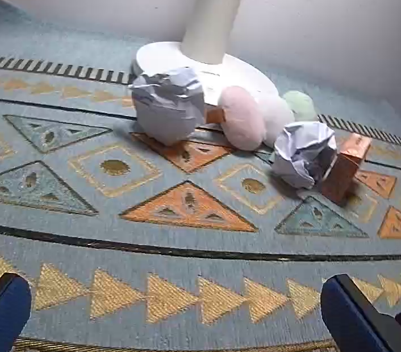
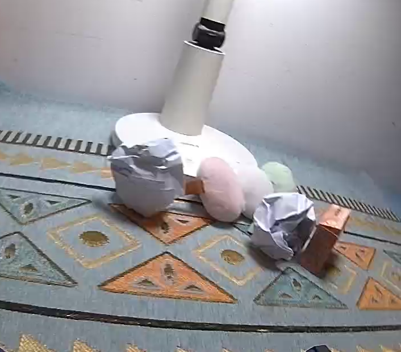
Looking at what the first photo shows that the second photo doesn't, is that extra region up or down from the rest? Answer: Down.
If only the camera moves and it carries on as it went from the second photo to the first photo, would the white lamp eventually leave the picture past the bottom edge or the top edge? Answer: The top edge.
